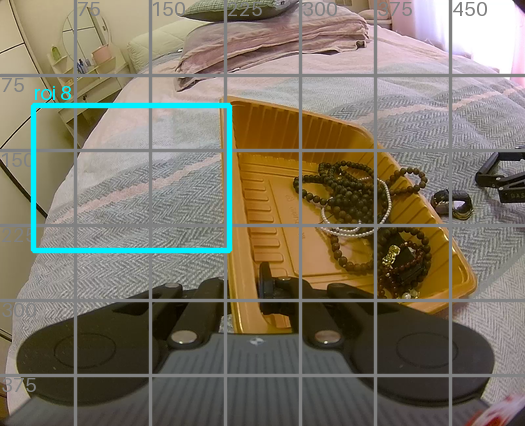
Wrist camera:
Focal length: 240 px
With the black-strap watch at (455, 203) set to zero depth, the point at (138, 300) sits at -160mm.
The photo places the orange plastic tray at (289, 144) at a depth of 302mm.
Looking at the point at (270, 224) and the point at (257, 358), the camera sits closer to the point at (257, 358).
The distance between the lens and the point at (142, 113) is 629mm.
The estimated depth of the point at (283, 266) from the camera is 195mm.
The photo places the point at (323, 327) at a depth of 62mm.
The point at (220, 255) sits 269mm from the camera.
